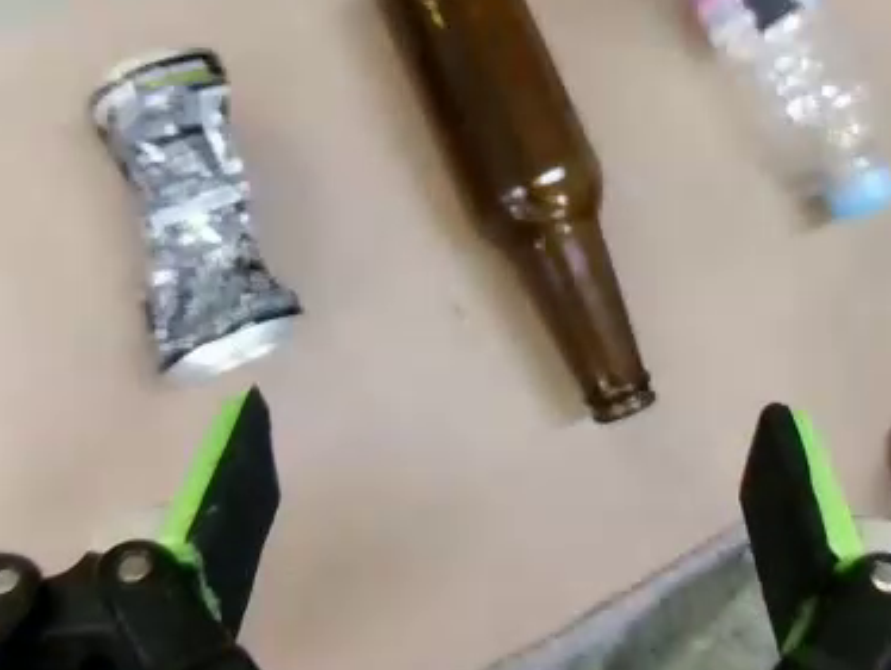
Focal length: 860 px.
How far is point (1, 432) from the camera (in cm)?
28.6
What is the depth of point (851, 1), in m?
0.434
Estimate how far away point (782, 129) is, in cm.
39.9
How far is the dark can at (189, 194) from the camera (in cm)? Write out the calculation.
Actual span ~ 11.0 cm
Endpoints: (151, 57), (238, 365)
Span in pixels = sqrt((238 - 151)**2 + (365 - 57)**2) = 320 px
Depth = focal length * actual span / span in pixels = 860 * 11.0 / 320 = 29.6 cm
